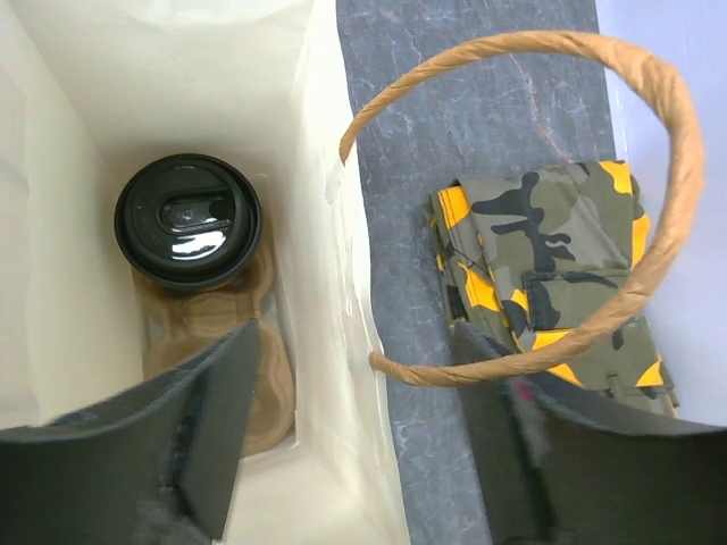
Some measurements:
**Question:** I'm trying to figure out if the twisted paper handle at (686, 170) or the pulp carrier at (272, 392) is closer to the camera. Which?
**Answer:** The twisted paper handle.

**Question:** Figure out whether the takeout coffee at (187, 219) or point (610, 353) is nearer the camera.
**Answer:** The takeout coffee at (187, 219).

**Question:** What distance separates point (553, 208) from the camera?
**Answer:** 45.6 cm.

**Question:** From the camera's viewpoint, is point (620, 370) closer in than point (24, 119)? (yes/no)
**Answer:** No.

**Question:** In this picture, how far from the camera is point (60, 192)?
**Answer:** 18.7 cm.

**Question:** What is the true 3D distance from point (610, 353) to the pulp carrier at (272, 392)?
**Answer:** 33.3 cm.

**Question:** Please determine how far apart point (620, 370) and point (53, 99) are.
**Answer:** 49.3 cm.

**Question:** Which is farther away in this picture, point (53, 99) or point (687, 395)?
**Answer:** Point (687, 395).

